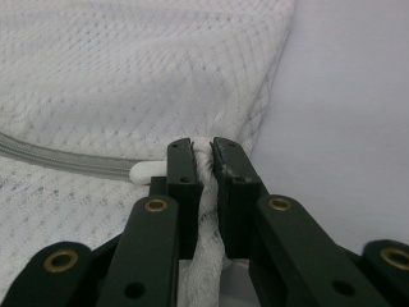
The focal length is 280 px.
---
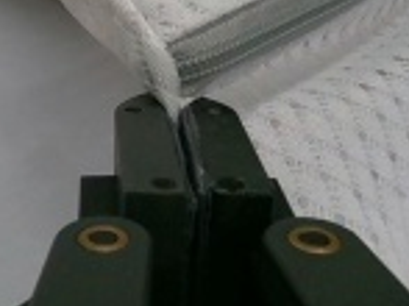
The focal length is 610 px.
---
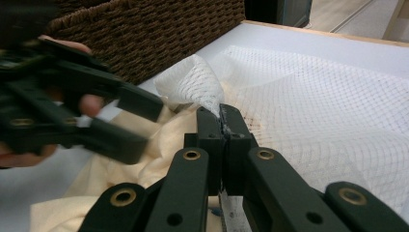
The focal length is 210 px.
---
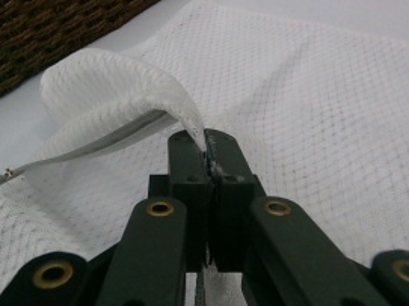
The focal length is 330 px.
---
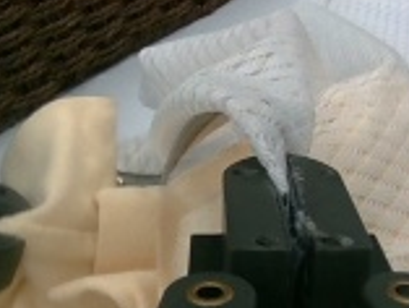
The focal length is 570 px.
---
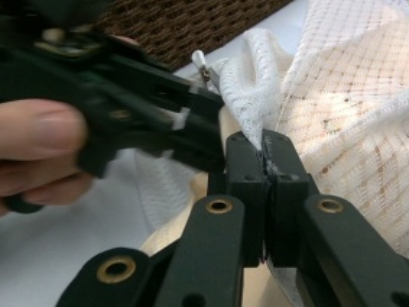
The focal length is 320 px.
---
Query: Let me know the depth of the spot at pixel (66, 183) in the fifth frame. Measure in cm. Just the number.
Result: 17.7
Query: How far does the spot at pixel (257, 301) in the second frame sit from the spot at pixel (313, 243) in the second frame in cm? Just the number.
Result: 1.1
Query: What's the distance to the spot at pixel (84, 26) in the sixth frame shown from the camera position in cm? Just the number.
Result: 17.3
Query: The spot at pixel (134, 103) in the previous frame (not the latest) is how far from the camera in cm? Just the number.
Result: 31.6
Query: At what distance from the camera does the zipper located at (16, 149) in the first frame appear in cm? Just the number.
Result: 14.1
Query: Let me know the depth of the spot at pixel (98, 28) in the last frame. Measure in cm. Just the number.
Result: 28.5
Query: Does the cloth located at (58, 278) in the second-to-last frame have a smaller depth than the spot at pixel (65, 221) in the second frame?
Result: No
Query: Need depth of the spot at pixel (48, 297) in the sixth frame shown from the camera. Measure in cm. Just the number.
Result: 19.7
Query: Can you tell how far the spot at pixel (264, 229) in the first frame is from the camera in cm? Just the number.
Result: 6.9
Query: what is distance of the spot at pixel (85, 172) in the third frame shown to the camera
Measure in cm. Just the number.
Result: 22.4
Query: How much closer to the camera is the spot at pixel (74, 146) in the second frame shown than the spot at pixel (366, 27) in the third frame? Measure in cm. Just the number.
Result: 138.1
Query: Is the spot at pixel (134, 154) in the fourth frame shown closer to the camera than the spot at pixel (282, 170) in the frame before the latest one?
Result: No
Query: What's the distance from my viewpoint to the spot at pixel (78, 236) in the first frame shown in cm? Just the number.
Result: 10.8
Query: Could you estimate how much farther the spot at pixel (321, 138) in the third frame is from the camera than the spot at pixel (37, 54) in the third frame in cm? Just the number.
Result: 5.3
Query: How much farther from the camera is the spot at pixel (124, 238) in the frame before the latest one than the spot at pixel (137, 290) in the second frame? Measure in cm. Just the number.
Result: 10.8
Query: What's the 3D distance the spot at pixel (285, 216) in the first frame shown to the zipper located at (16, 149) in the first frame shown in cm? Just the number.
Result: 14.0
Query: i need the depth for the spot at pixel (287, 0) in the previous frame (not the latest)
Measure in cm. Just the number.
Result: 37.5
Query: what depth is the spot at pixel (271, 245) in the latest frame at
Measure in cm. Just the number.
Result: 8.3
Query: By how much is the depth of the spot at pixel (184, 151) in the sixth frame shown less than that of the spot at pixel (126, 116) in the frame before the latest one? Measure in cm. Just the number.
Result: 16.2
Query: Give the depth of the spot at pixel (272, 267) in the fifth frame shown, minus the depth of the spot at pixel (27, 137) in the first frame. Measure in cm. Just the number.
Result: -6.6
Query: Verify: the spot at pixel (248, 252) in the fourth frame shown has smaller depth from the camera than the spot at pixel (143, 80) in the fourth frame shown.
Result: Yes
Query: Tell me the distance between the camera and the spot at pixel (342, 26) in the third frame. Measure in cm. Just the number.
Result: 160.0
